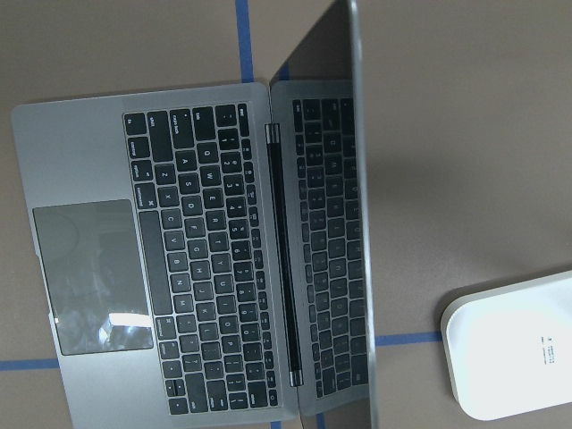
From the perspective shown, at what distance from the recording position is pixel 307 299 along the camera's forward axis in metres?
0.366

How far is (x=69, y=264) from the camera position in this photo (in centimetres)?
36.5

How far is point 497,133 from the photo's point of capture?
1.141 ft

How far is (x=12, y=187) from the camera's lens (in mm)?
356

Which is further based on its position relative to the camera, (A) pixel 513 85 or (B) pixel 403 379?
(B) pixel 403 379

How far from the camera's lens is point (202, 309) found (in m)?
0.370

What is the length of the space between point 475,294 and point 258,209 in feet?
0.680

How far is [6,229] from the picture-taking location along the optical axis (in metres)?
0.363

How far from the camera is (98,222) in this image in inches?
14.09

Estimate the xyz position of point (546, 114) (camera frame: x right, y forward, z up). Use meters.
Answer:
(0.217, 0.345, 0.085)

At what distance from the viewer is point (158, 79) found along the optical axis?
0.341 m

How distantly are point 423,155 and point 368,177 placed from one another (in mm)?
49

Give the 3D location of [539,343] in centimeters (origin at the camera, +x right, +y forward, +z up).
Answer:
(22.9, 37.4, -11.5)

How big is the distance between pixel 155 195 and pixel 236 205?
70mm

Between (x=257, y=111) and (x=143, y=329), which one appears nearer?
(x=257, y=111)

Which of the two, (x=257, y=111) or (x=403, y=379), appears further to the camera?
(x=403, y=379)

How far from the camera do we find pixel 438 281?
37.0cm

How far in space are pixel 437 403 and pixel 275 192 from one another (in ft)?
0.826

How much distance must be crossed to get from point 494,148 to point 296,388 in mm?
276

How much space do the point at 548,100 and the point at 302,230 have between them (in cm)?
23.1

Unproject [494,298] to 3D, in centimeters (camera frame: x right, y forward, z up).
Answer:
(18.5, 36.7, -7.2)
